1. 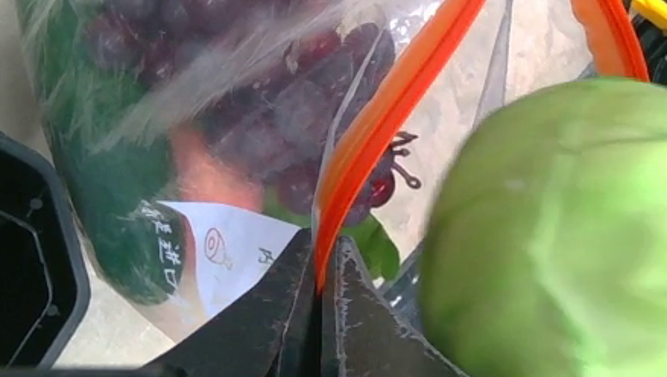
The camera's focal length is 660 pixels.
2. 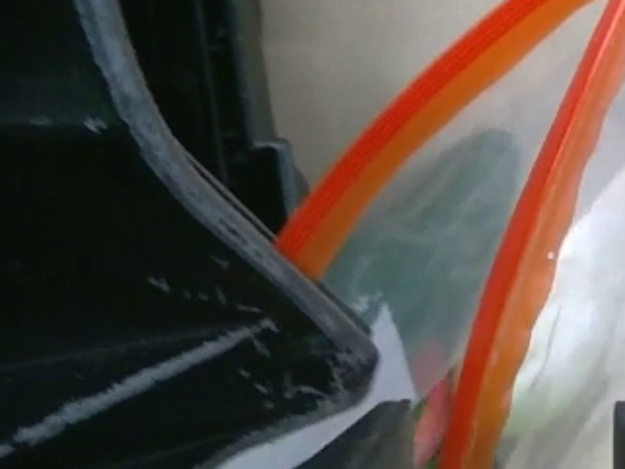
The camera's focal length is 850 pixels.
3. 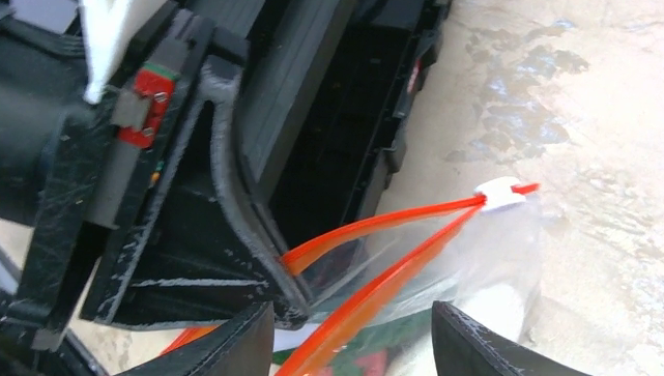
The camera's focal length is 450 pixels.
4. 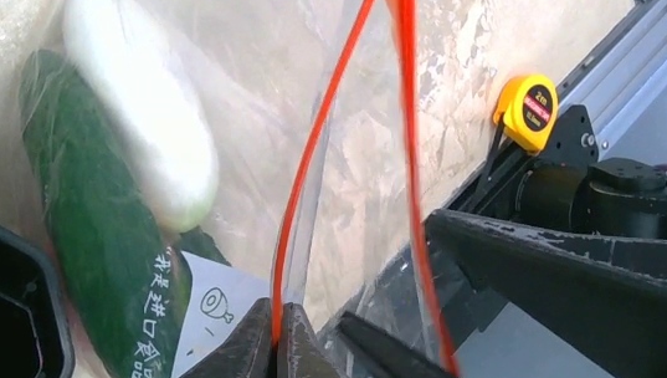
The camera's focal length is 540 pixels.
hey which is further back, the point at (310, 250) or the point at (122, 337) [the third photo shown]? point at (122, 337)
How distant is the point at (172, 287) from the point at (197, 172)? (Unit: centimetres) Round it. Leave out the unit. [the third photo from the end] 2
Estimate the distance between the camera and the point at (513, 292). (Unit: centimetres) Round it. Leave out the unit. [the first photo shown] 9
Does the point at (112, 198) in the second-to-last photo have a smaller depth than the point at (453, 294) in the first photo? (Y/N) N
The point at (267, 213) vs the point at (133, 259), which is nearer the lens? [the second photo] point at (133, 259)
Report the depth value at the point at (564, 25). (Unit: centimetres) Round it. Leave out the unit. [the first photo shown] 42
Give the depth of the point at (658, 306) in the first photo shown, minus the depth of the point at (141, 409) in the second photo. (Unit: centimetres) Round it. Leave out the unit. -5
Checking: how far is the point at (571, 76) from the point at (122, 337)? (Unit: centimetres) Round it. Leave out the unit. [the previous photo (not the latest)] 53
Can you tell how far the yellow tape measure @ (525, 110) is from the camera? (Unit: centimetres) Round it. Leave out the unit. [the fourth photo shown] 47
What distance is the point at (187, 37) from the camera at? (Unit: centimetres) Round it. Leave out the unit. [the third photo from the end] 31
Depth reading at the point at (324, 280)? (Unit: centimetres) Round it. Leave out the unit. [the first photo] 11
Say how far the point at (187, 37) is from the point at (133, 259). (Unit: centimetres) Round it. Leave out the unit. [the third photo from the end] 21
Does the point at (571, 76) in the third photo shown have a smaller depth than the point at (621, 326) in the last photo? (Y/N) N
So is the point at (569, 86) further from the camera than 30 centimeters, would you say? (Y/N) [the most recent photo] Y
